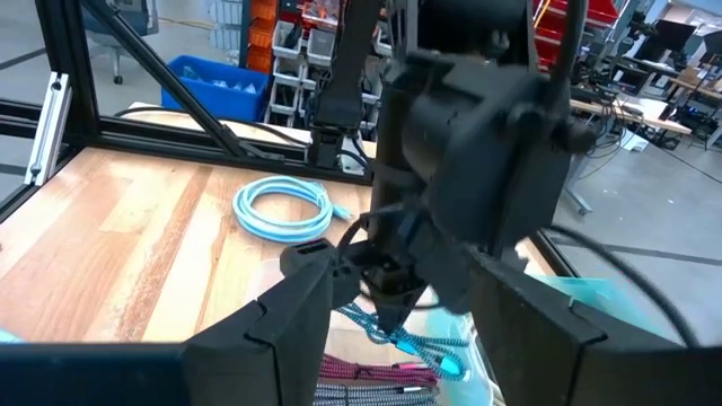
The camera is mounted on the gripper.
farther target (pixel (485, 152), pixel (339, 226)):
Pixel (339, 226).
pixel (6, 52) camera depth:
2.644 metres.
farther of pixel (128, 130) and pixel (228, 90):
Pixel (228, 90).
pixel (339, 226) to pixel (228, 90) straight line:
1.847 metres.
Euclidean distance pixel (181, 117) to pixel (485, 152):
0.657 metres.
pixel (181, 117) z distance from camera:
0.664 metres.
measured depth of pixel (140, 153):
0.562 metres.
